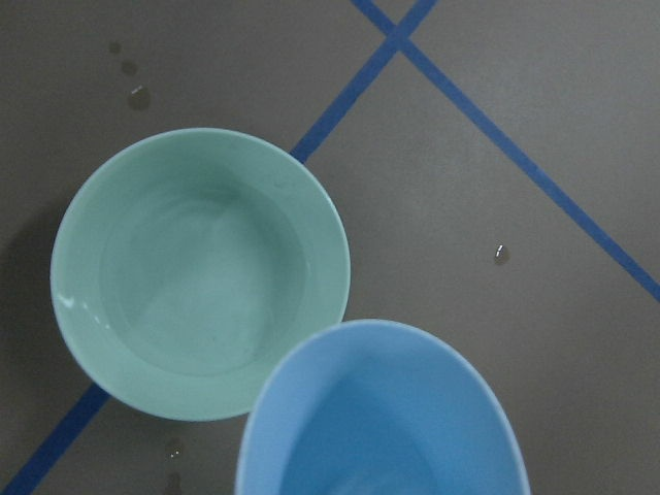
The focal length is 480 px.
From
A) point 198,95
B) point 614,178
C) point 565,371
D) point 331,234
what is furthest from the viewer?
point 614,178

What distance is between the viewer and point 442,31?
0.969 ft

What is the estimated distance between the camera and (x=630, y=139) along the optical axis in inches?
13.12

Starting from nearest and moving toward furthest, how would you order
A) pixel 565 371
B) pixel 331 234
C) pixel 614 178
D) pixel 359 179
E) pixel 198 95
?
pixel 331 234, pixel 198 95, pixel 359 179, pixel 565 371, pixel 614 178

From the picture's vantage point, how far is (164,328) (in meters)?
0.228

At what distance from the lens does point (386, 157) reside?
277 millimetres

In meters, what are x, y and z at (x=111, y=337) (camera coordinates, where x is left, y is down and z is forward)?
(0.097, 0.041, 0.212)

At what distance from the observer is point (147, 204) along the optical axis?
0.226 m

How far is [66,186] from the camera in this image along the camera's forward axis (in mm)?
227

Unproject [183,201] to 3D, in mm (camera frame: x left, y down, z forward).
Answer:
(72, -22, 234)

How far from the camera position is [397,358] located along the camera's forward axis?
0.495 ft

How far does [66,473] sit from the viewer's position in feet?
0.709

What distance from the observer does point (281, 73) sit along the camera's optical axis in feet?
0.861

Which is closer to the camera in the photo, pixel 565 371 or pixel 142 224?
pixel 142 224

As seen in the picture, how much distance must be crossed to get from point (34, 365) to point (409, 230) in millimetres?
202

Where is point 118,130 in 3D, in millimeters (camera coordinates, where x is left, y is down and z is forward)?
(105, -57, 235)

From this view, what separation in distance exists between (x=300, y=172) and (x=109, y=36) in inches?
4.85

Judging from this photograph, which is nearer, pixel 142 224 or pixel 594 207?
pixel 142 224

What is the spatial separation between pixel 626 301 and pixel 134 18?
1.133 feet

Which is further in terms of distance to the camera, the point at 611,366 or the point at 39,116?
the point at 611,366

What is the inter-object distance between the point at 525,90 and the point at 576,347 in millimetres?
170

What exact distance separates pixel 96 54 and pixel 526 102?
10.04 inches

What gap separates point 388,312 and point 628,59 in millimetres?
259
